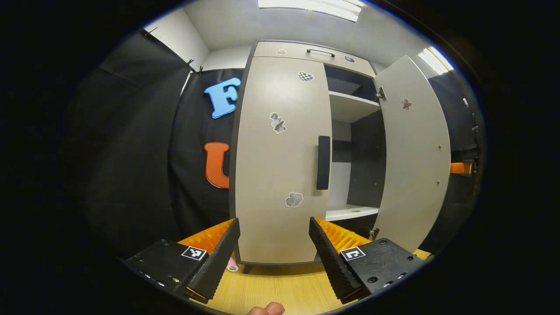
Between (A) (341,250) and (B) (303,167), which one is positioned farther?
(B) (303,167)

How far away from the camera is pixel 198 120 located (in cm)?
75.1

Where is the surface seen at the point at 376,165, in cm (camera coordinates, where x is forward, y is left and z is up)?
(43.8, -37.4, -2.4)

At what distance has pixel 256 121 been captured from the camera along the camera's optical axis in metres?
0.345

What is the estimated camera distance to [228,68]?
83.1 cm

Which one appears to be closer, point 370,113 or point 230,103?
point 370,113

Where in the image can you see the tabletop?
(280, 286)

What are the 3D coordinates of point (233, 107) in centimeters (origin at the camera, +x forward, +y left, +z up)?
(80.8, 28.6, 37.9)

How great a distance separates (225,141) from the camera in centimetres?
78.0

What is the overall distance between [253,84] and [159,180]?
76.7cm

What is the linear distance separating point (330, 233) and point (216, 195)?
779 mm

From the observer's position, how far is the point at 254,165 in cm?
34.1

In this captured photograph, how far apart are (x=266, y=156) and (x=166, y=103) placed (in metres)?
0.798

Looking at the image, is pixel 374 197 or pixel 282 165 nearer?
pixel 282 165

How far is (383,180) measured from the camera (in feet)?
1.285

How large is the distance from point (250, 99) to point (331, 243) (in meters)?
0.388

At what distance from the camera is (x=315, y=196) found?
34.5cm

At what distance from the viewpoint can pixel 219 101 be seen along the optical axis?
0.790 meters
